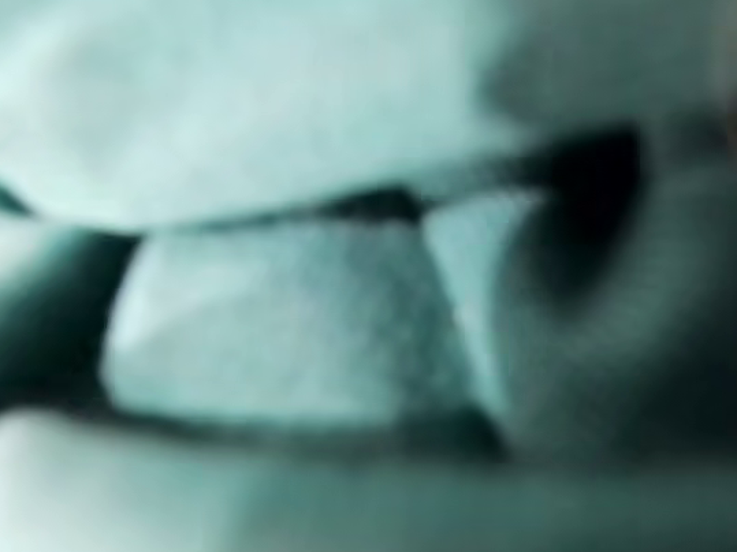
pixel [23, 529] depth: 39mm
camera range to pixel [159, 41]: 44mm
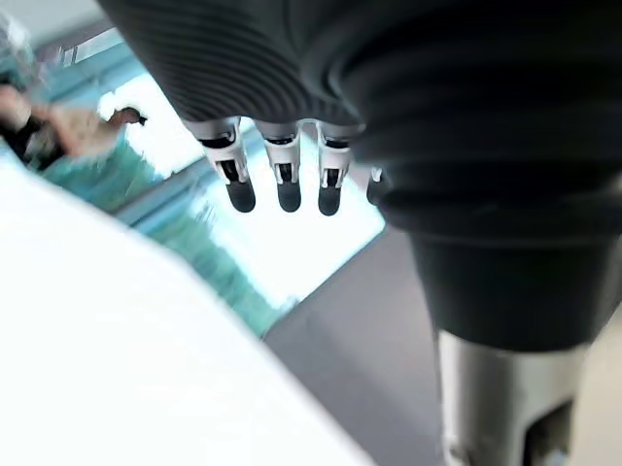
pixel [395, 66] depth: 50mm
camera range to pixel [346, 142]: 135mm
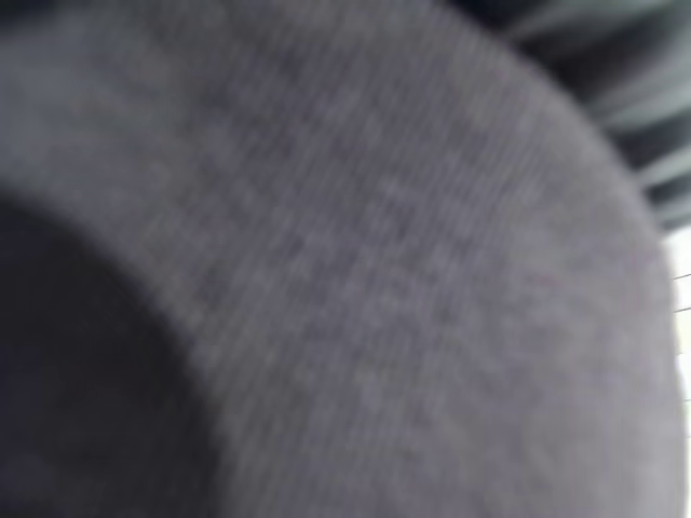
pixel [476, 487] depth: 54mm
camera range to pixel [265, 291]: 54mm
